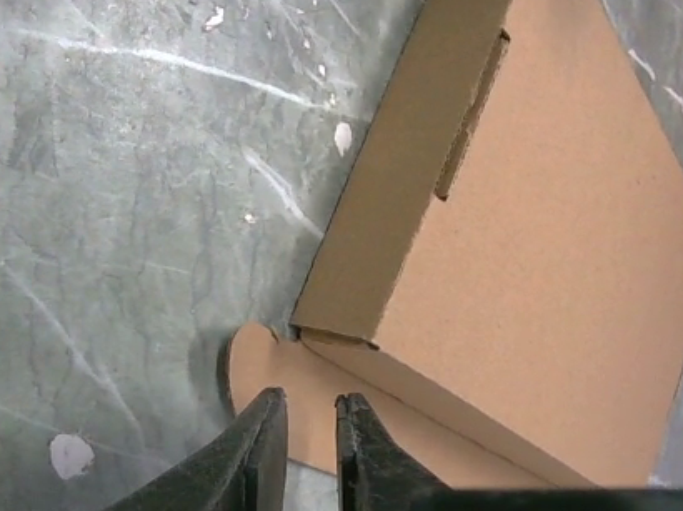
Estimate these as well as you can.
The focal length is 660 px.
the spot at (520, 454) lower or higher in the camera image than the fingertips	lower
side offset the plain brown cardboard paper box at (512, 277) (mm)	53 to the right
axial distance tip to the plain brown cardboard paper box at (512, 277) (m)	0.047
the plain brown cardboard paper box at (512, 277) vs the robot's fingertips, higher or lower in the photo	higher
